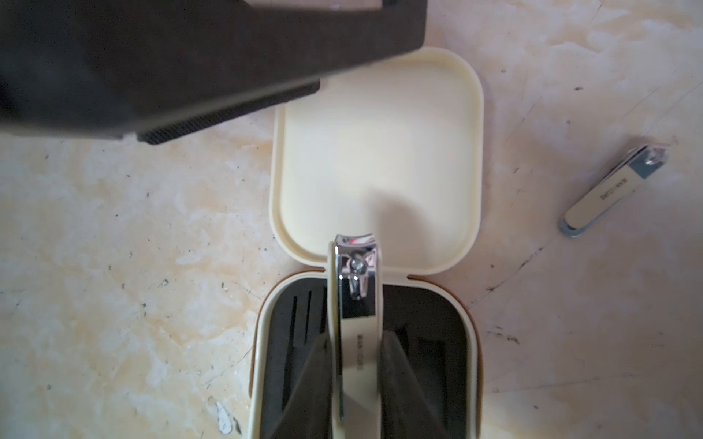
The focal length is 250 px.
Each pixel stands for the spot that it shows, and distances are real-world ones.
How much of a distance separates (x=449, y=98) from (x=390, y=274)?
104 millimetres

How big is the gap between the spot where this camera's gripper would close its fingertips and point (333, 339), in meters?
0.01

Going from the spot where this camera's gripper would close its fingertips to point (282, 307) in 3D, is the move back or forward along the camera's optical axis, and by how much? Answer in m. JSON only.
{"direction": "forward", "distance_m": 0.039}

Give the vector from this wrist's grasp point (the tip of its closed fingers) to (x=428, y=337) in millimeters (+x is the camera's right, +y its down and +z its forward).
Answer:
(39, 7, 31)

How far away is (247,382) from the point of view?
0.457ft

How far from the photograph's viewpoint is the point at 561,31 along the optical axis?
14.9cm

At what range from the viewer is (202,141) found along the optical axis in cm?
16.4

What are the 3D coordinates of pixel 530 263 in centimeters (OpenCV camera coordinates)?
(9.5, 2.3, 13.2)

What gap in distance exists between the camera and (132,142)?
0.560 feet

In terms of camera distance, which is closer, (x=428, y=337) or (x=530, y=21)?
(x=428, y=337)

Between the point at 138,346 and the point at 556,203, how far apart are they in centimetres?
25.4

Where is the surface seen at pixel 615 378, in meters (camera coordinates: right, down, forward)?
(0.129, 0.075, 0.121)

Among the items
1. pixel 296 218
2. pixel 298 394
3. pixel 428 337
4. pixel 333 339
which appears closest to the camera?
pixel 298 394

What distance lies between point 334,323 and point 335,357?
0.01 m

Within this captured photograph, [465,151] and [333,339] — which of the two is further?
[465,151]

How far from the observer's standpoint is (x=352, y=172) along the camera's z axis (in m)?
0.14

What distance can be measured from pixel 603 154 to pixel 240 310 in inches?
8.71

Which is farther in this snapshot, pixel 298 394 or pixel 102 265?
pixel 102 265

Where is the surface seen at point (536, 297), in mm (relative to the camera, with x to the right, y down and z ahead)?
(97, 40, 129)

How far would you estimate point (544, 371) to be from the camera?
12.5 cm

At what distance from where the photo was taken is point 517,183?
0.14 meters

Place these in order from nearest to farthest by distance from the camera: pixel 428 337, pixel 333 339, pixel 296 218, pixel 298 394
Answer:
pixel 298 394
pixel 333 339
pixel 428 337
pixel 296 218

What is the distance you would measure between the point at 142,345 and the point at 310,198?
13.2 centimetres

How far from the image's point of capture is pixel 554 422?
0.398 ft

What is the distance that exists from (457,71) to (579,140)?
0.08 metres

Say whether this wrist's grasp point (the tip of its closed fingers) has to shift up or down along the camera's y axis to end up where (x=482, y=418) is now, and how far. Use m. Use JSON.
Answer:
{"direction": "down", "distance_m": 0.045}

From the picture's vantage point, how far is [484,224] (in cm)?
13.7
